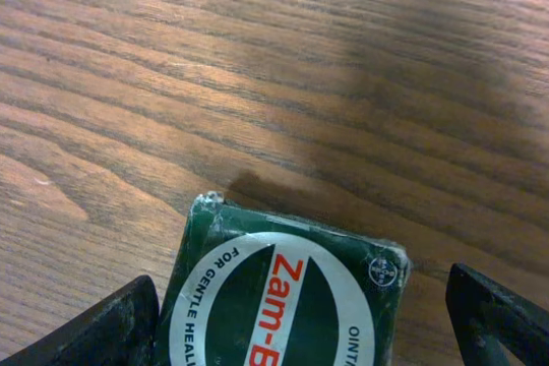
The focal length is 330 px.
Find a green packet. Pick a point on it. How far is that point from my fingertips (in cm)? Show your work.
Where the fingertips would meet: at (294, 302), depth ~ 9.5 cm
Green packet: at (288, 285), depth ~ 8.7 cm
Forward = object depth - fingertip depth = 8.7 - 9.5 = -0.8 cm
Right of the fingertips ~ -0.2 cm
Down from the fingertips ~ -0.8 cm
Straight-line distance = sqrt(forward**2 + right**2 + down**2) = sqrt((-0.8)**2 + (-0.2)**2 + (-0.8)**2) = 1.1 cm
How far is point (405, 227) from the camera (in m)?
0.110
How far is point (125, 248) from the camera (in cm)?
11.8
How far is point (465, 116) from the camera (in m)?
0.115
